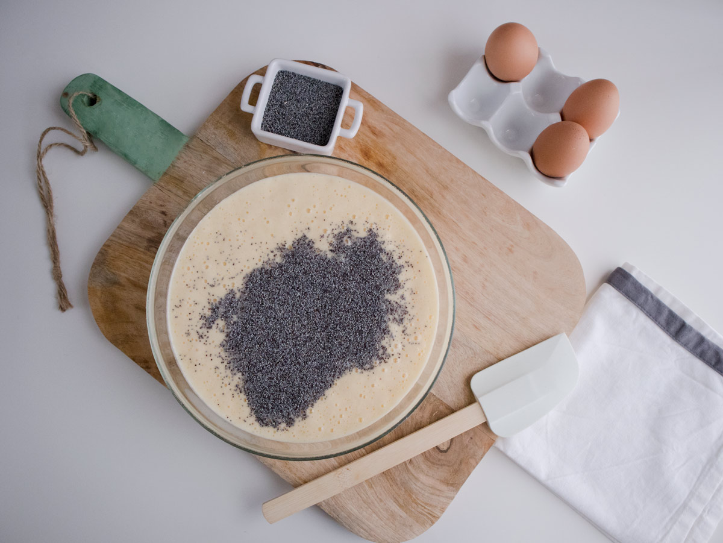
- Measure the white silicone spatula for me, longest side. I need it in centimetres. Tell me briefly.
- About 26.0cm.
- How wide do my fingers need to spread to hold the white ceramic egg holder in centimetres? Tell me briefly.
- Looks like 8.9cm.
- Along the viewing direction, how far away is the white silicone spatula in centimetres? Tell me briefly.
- Depth: 42.0cm.
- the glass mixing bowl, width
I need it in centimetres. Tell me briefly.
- I'd put it at 22.6cm.
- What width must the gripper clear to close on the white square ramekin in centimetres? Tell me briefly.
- Just about 6.5cm.
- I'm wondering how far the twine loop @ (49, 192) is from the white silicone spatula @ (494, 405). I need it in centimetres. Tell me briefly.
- Somewhere around 39.6cm.
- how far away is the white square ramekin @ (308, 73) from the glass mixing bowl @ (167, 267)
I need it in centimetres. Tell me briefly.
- roughly 18.1cm
